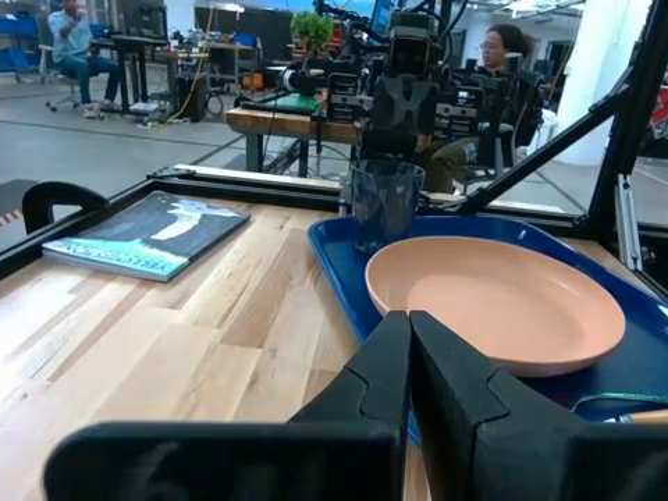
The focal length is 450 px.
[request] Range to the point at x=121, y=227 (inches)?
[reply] It's roughly 22.9 in from the lens.
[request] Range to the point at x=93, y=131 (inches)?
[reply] It's roughly 171.1 in from the lens.
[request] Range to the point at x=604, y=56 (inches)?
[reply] It's roughly 156.7 in from the lens.
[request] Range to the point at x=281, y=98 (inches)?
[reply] It's roughly 76.4 in from the lens.
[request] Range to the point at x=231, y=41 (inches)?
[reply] It's roughly 188.6 in from the lens.
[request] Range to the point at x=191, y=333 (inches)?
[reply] It's roughly 16.0 in from the lens.
